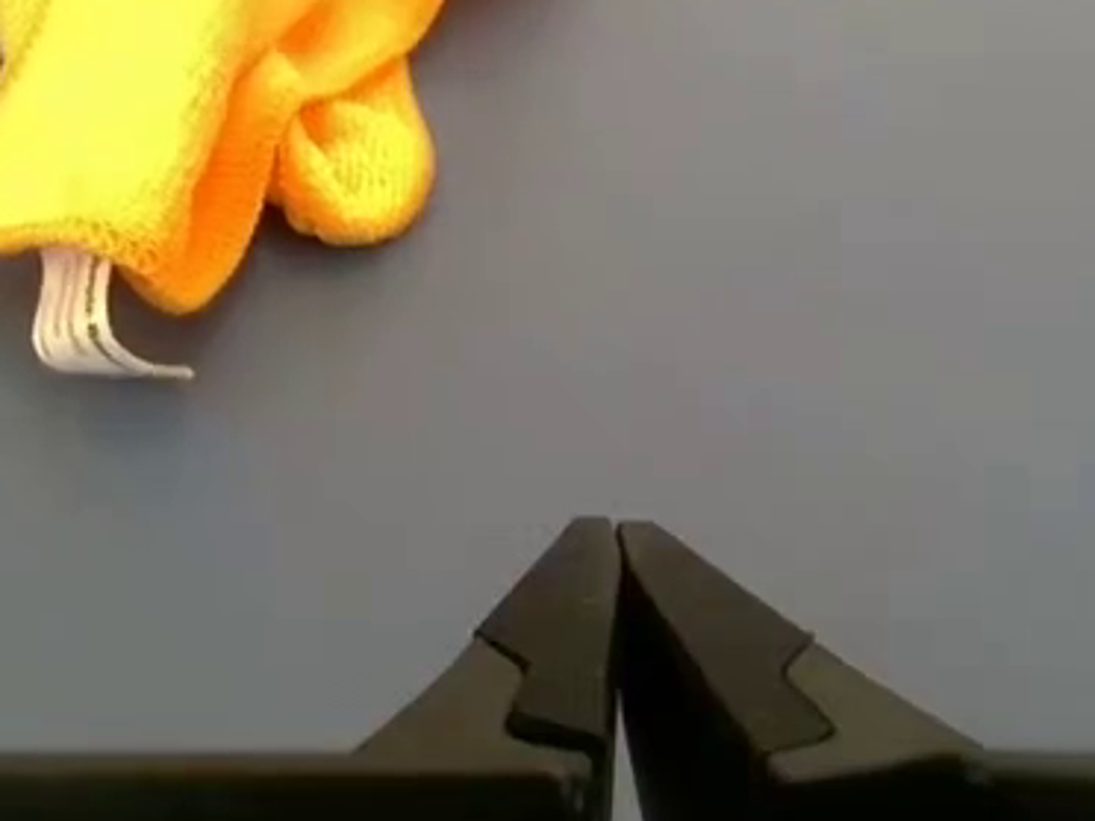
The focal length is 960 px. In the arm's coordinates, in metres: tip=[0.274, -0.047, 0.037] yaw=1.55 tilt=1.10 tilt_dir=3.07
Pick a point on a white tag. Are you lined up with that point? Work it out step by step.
White tag: at (86, 322)
Going straight down, the gripper lands at: (552, 712)
Offset right in the image ≈ -0.078 m
Offset up in the image ≈ 0.054 m
Image right, in the arm's axes = (cos(yaw), sin(yaw)) = (cos(1.55), sin(1.55)) = (0.021, 1.000)
Image up, in the arm's axes = (-sin(yaw), cos(yaw)) = (-1.000, 0.021)
Move = offset right · image right + offset up · image up = -0.078 · (0.021, 1.000) + 0.054 · (-1.000, 0.021) = (-0.056, -0.077) m
Target = tip + move = (0.274, -0.047) + (-0.056, -0.077) = (0.218, -0.124) m
Length of the move = √((-0.056)² + (-0.077)²) = 0.095 m
Lined up (within 0.02 m)? 0.095 ≥ 0.02, so no
